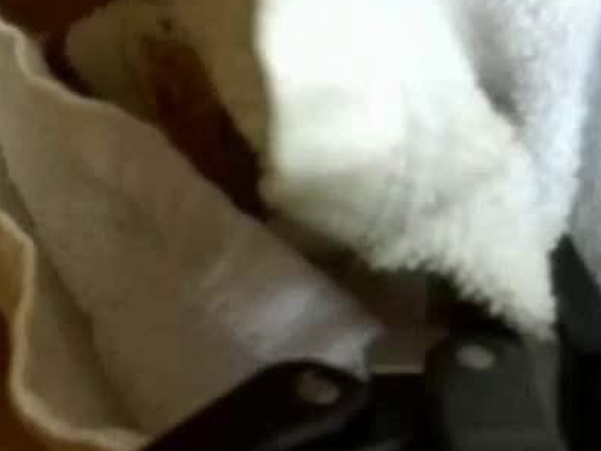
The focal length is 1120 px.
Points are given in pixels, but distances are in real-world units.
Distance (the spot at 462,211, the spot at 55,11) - 16.2 cm.
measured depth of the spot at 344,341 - 14.9 cm.
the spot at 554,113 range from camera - 13.2 cm.
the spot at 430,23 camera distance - 13.1 cm.
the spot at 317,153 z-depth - 12.8 cm.
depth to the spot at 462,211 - 13.0 cm.
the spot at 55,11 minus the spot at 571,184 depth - 12.6 cm.
